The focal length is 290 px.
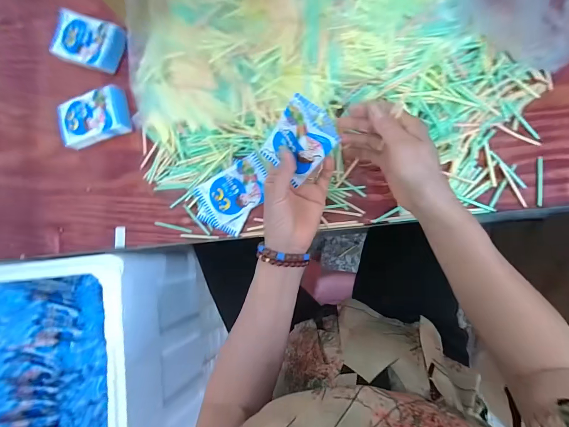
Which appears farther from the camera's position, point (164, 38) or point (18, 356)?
point (18, 356)

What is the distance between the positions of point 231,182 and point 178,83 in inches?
6.08

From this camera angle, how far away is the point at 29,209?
519 mm

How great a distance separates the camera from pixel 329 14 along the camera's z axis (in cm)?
38.2

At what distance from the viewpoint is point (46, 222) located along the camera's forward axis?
514 mm

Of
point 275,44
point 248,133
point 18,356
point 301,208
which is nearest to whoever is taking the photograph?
point 301,208

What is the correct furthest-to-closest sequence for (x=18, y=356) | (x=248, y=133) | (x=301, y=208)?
(x=18, y=356), (x=248, y=133), (x=301, y=208)

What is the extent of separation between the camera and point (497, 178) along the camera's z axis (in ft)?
1.208

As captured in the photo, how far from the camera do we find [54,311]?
0.561 m

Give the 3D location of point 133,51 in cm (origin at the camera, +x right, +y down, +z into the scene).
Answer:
(-21.2, -22.8, 43.3)

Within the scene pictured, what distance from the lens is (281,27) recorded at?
384mm

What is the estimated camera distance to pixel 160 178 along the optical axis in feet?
1.555

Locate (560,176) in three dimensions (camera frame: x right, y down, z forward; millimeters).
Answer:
(340, -45, 351)

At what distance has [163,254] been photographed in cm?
55.8

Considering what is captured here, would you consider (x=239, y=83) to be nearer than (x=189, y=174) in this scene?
Yes

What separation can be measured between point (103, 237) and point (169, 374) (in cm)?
26.9

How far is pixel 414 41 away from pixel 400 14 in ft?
0.121

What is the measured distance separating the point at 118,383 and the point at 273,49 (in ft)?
1.708

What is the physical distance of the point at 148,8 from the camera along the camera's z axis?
426 millimetres

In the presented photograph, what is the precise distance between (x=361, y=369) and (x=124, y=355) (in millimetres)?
346

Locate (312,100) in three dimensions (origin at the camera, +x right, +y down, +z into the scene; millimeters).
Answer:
(39, -151, 401)

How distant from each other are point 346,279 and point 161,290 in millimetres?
398
